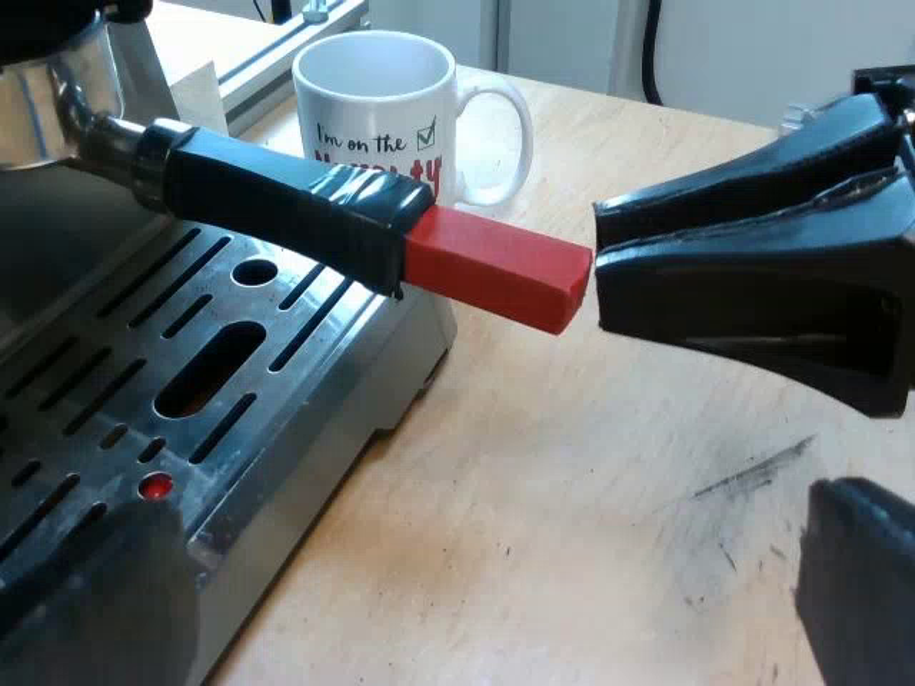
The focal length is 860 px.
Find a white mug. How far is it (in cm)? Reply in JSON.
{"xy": [379, 100], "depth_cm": 40.8}
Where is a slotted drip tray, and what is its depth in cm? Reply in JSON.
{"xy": [150, 393], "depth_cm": 31.3}
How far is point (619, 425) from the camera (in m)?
0.386
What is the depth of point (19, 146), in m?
0.238
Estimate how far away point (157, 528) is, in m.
0.109
